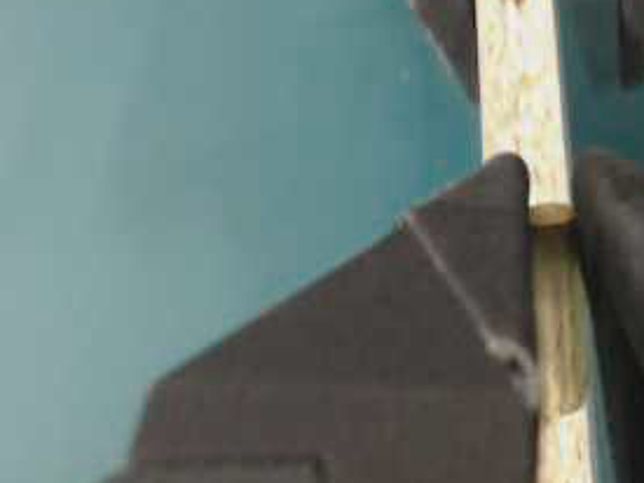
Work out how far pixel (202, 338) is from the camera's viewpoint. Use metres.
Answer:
0.335 m.
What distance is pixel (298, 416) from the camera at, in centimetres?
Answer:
8.4 cm.
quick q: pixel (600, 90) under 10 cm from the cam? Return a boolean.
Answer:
False
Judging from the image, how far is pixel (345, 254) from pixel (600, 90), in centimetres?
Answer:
7.1 cm.
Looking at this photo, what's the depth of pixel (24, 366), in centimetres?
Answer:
34.2 cm.
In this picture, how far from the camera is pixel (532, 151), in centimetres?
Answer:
27.3 cm.
